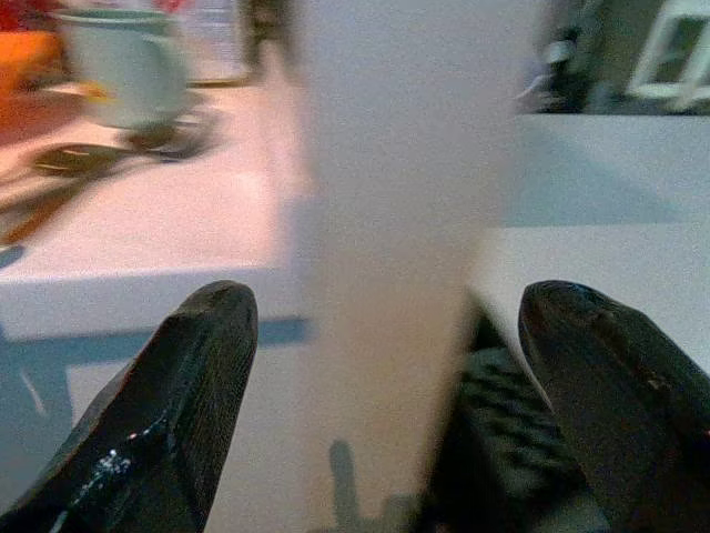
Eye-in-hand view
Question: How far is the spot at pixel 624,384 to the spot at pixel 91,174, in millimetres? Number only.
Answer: 308

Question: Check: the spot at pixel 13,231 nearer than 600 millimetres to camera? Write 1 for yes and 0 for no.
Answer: 1

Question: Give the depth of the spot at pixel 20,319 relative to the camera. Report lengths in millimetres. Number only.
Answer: 209

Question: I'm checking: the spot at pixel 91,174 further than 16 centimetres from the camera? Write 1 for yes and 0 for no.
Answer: 1

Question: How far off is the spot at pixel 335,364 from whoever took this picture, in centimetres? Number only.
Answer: 27.2

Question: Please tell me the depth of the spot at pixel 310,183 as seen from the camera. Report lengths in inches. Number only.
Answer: 7.9

